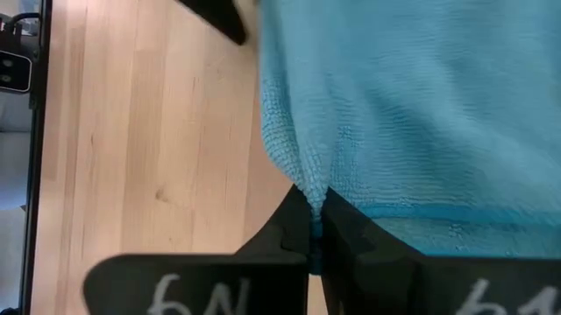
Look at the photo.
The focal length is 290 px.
- Depth-wise, how much farther is the point at (301, 206) than the point at (217, 294)?
- 5.1 centimeters
- What's the range from the camera to the point at (128, 185)?
- 26.7 centimeters
- Work out how far the point at (113, 23) is from the camera's viewpoint.
- 29.4 centimeters
- How long would a straight line from the point at (358, 193) to the point at (128, 185) be?
- 22.8 centimeters
- From the camera's point of view, how much farther is the point at (80, 205) than the point at (358, 193)?
- 19.2 centimeters
- distance camera the point at (469, 101)
- 11.9 centimeters
- Say how far the point at (301, 206) is from the point at (113, 23).
- 31.3 centimeters
